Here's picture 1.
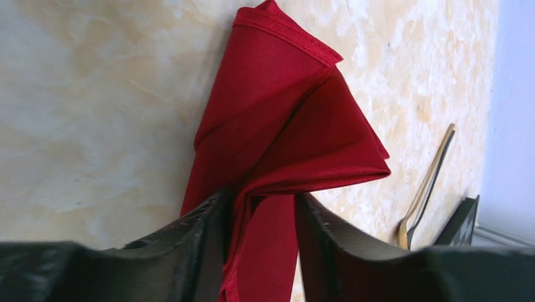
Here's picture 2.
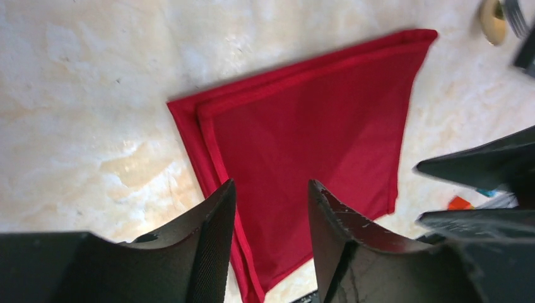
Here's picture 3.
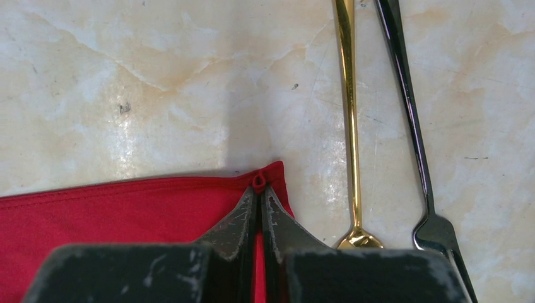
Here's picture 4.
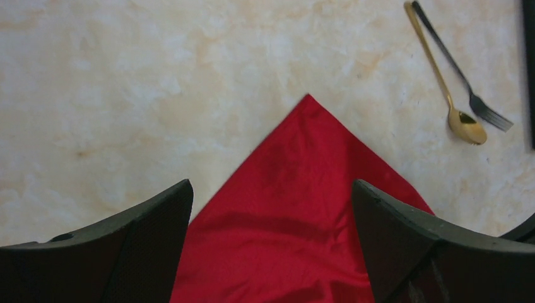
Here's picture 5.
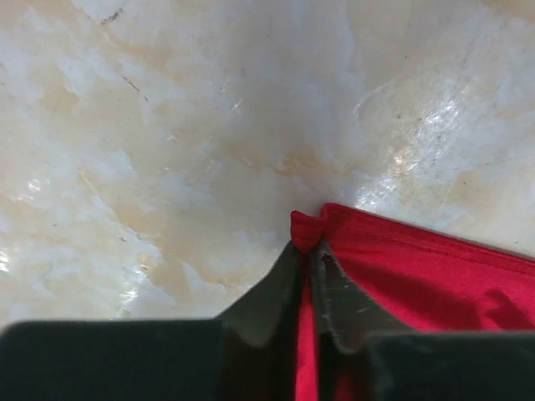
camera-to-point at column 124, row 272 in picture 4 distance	8.0 cm
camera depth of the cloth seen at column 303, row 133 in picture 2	23.6 cm
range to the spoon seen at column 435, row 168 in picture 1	37.9 cm
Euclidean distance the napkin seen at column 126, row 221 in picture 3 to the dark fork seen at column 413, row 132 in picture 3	16.5 cm
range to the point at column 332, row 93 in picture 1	14.3 cm
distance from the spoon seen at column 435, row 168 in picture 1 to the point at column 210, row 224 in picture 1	38.4 cm
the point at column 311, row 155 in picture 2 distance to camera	25.3 cm
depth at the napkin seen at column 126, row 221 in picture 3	15.7 cm
